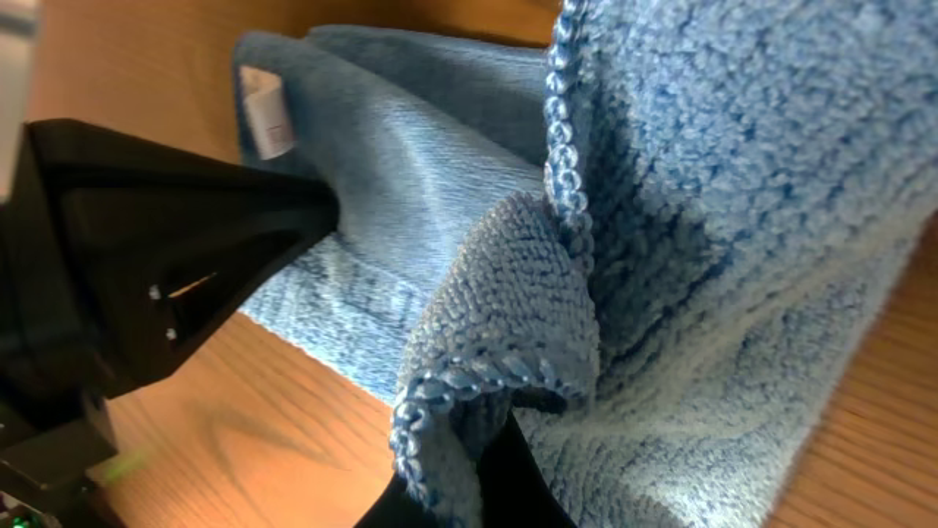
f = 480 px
Give me the width of the small white tag, please. Use cm.
1

How far apart are the cloth at (x=663, y=291) and the small white tag at (x=261, y=87) in real space, point to point? Use cm.
13

